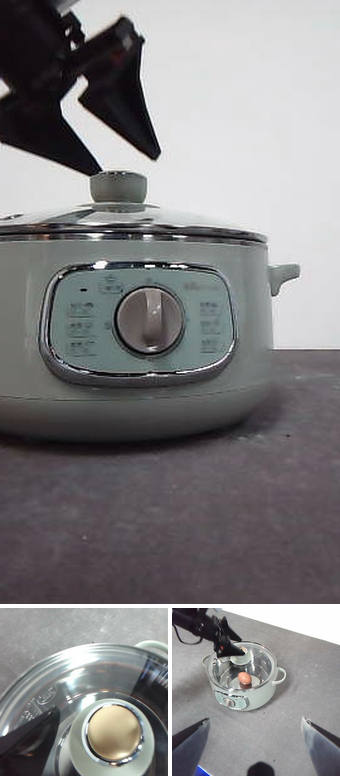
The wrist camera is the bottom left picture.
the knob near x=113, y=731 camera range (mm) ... 139
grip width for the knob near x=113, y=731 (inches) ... 1.5
